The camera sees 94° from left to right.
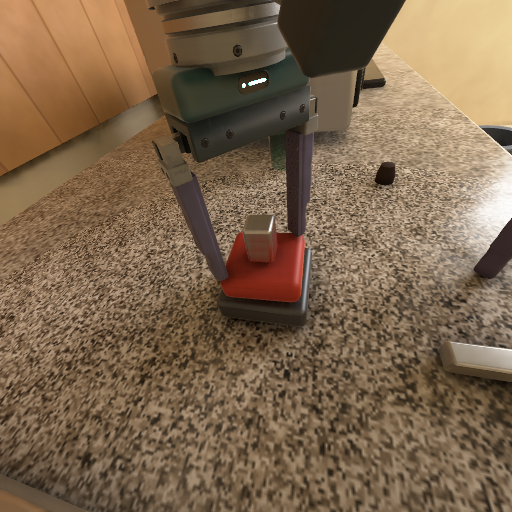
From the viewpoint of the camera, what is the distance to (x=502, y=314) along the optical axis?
215 mm

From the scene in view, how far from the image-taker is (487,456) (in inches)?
6.04

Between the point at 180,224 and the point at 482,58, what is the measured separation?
3.24 metres

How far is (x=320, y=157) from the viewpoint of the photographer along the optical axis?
48.5 cm

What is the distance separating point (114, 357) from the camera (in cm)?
23.8

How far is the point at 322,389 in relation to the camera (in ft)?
0.63

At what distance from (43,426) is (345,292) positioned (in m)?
0.30

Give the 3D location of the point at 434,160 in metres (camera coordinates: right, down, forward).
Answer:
(0.314, -0.168, 0.416)

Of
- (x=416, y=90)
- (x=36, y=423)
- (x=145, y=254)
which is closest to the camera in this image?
(x=36, y=423)

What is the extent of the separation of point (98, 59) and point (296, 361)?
115.1 centimetres

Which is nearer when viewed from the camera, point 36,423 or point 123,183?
point 36,423

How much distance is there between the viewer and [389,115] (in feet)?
1.95

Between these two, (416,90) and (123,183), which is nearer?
(123,183)

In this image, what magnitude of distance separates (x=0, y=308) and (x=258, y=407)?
0.36 m

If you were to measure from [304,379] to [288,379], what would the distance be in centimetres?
1.3

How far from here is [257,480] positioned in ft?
0.53

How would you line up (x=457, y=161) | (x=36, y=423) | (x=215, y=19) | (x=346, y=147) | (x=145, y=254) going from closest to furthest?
(x=215, y=19) < (x=36, y=423) < (x=145, y=254) < (x=457, y=161) < (x=346, y=147)

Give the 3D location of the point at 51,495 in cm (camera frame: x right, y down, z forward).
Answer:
(-14.7, 17.2, 17.0)

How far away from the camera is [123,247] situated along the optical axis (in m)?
0.36

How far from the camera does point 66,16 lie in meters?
0.72

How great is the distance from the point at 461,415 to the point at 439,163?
0.40 metres

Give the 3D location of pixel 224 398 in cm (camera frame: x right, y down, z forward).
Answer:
(-2.6, 12.0, 19.9)

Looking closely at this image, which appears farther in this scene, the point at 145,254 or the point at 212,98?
the point at 145,254
